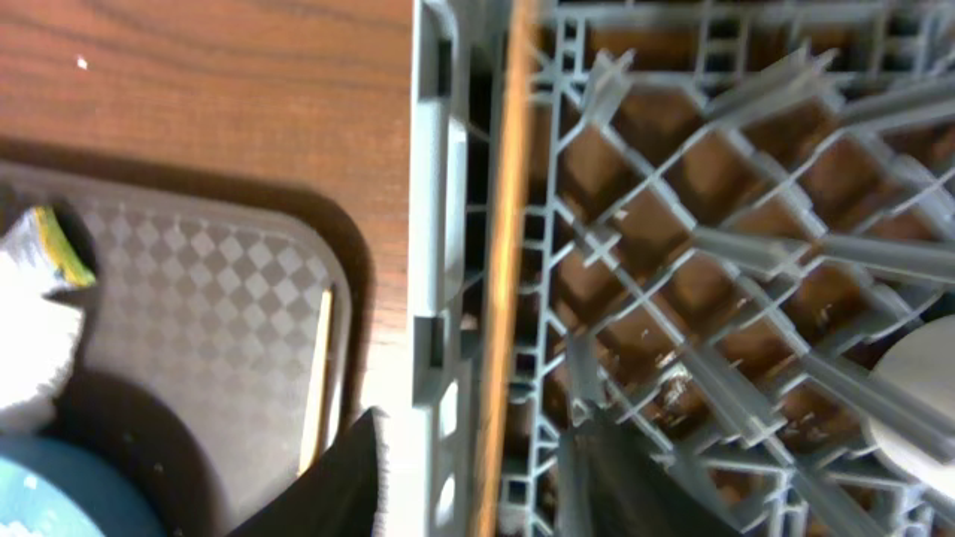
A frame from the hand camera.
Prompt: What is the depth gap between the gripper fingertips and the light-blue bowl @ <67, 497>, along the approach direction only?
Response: Roughly 10.1 cm ahead of the tips.

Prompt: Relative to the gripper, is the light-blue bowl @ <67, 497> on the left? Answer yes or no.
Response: Yes

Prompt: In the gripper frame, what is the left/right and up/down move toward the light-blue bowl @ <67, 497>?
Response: Go 20.8 cm to the left and 13.9 cm down.

